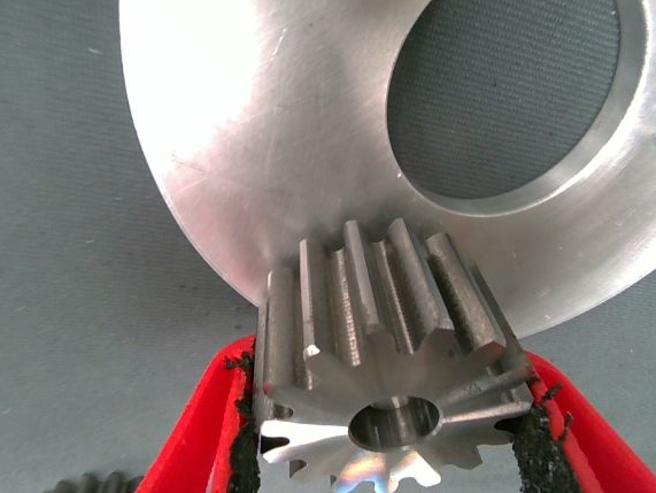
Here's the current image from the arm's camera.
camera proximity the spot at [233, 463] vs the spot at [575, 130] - The spot at [233, 463].
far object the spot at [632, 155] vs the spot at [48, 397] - The spot at [48, 397].
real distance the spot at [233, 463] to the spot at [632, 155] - 3.9 inches.
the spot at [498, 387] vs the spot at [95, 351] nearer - The spot at [498, 387].
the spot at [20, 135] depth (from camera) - 3.1 inches.
